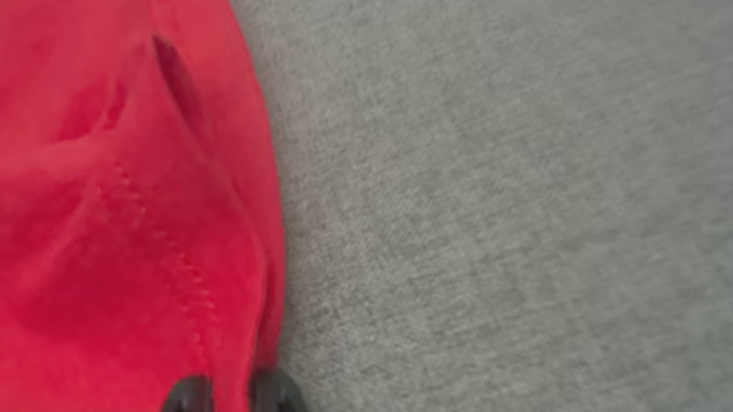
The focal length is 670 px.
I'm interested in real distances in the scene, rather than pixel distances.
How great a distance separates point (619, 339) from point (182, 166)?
0.220 feet

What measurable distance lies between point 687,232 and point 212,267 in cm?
6.8

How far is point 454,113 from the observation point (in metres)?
0.125

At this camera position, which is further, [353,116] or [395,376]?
[353,116]

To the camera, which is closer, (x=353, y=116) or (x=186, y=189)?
(x=186, y=189)

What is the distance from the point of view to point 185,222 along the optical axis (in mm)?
105

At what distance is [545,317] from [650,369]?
14mm

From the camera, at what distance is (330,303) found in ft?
0.343

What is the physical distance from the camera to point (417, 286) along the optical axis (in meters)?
0.104

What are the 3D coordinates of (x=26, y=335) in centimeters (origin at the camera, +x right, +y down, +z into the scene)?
(-5.9, 2.2, 10.6)

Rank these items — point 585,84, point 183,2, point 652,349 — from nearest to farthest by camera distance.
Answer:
1. point 652,349
2. point 585,84
3. point 183,2

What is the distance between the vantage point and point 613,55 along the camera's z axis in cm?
12.6

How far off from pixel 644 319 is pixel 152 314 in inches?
2.76

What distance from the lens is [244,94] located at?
130 mm

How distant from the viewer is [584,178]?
0.111 m

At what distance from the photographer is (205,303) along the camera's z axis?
0.336ft

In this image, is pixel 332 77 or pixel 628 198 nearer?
pixel 628 198

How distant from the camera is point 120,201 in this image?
0.103m

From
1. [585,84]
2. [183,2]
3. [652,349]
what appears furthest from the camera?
[183,2]

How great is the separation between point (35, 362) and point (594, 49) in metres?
0.109

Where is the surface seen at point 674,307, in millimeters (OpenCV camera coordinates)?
(39, 14, 95)

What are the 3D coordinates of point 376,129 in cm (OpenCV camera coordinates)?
(0.1, -1.3, 12.7)
